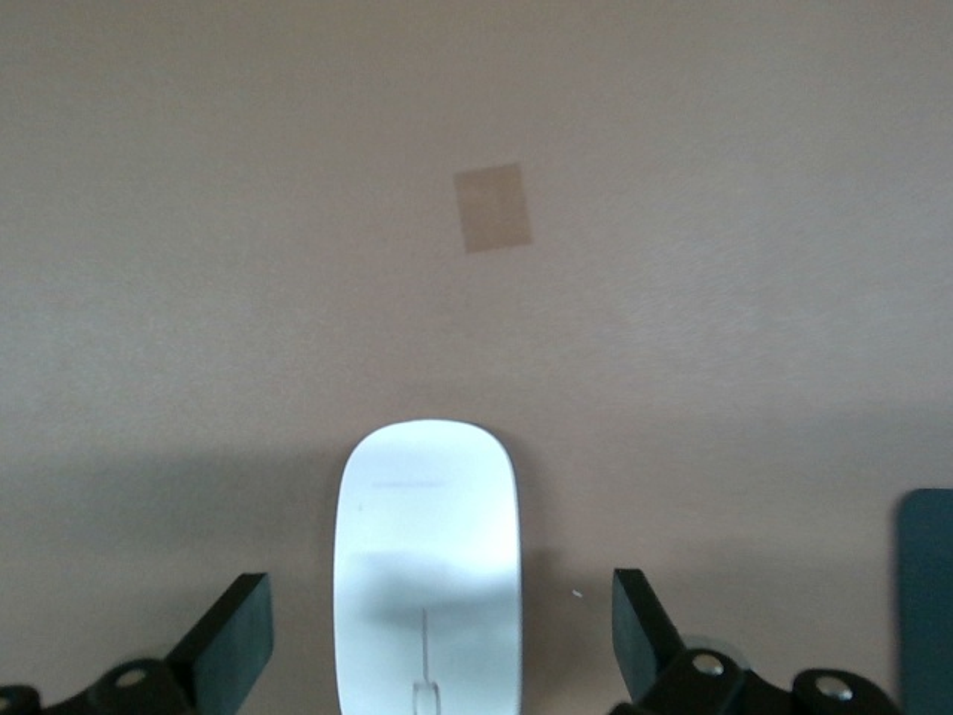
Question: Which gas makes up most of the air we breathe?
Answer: Nitrogen makes up most of the air we breathe.

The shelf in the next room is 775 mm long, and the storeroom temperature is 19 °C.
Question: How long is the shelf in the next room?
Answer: The shelf in the next room is 775 mm long.

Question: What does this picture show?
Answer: It shows a white computer mouse on a beige-brown surface, with a gripper's black fingers on either side of it.

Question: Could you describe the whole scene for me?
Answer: A white computer mouse sits on a plain beige-brown surface, between two black gripper fingers at the bottom of the view. A small tan square lies flat on the surface above the mouse. Part of a dark teal object with a rounded corner shows at the right edge.

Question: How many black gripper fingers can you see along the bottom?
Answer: There are two black gripper fingers.

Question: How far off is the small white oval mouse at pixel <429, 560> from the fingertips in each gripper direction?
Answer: left: 6mm, up: 0mm and forward: 14mm

